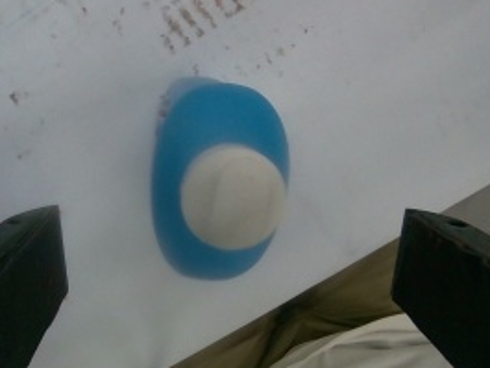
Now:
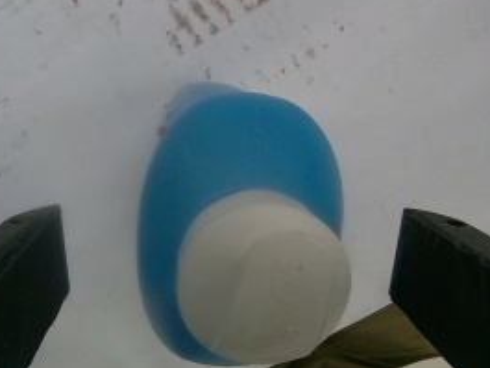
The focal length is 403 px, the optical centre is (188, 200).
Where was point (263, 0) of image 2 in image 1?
[240, 8]
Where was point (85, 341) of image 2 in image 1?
[95, 301]
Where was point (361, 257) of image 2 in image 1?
[327, 223]
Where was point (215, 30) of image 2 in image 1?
[201, 33]
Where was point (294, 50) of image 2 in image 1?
[267, 49]
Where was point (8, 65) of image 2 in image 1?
[28, 64]
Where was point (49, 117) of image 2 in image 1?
[62, 107]
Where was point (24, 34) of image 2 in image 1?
[42, 37]
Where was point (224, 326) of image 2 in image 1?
[214, 220]
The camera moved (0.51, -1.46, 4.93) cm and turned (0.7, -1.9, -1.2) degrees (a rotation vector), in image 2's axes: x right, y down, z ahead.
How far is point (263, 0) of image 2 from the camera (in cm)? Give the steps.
Match in image 1: (240, 8)
Lens distortion: small
Without the rotation = (240, 8) rotated by (-0.7, 1.9, 1.2) degrees = (257, 14)
Shift in y = 14 - 0 = 14 px
Pixels from centre = 14 - 200 = -186 px
Depth = (focal length × move down - pixels from centre × move ahead) / shift = (403 × (-1.46) - (-186) × 4.93) / 14 = (-588.38 - (-916.98)) / 14 = 328.6 / 14 = 23.5 cm
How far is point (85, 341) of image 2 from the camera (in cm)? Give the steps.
Match in image 1: (95, 301)
Lens distortion: small
Without the rotation = (95, 301) rotated by (-0.7, 1.9, 1.2) degrees = (107, 304)
Shift in y = 304 - 341 = -37 px
Pixels from centre = 304 - 200 = 104 px
Depth = (focal length × move down - pixels from centre × move ahead) / shift = (403 × (-1.46) - 104 × 4.93) / (-37) = (-588.38 - 512.72) / (-37) = -1101.1 / (-37) = 29.8 cm
